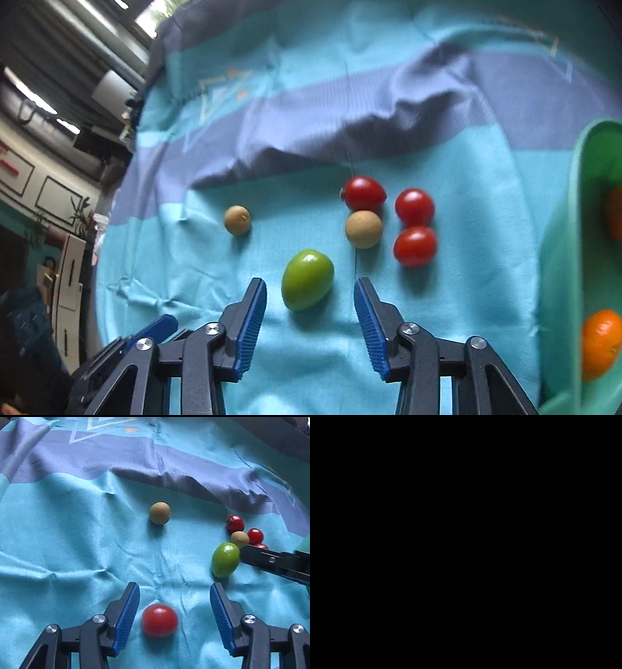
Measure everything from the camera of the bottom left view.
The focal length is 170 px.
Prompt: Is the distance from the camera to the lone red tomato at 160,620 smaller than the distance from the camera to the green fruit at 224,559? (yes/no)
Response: yes

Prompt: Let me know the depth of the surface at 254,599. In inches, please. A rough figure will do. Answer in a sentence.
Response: Looking through the camera, the surface at 254,599 is about 7 inches away.

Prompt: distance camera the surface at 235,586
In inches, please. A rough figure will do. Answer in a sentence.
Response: Judging by eye, the surface at 235,586 is 8 inches from the camera.

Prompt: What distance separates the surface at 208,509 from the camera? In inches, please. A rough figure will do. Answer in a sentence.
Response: The range from the camera to the surface at 208,509 is 9 inches.

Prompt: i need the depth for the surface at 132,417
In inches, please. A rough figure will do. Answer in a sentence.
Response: The surface at 132,417 sits 14 inches from the camera.

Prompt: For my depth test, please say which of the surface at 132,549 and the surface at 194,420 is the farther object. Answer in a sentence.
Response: Seen from the camera, of the surface at 132,549 and the surface at 194,420 the further one is the surface at 194,420.

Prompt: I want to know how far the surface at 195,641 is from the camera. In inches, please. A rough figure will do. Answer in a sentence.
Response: The depth at the surface at 195,641 is 6 inches.

